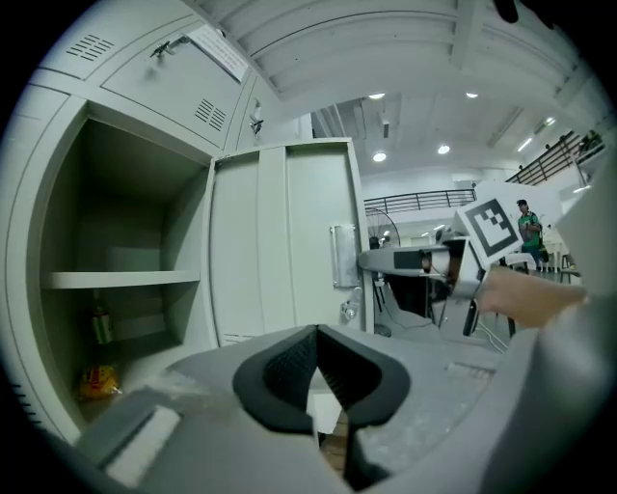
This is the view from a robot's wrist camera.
**Depth of the surface at x=327, y=124 from the viewer in meters?**
3.491 m

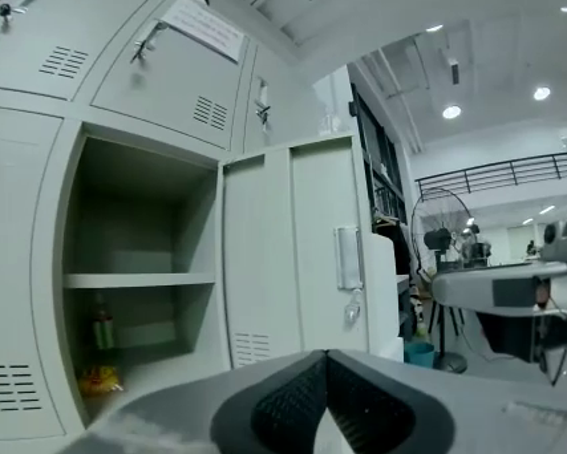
**Depth of the surface at x=329, y=254 from the viewer in meters?**
0.280 m

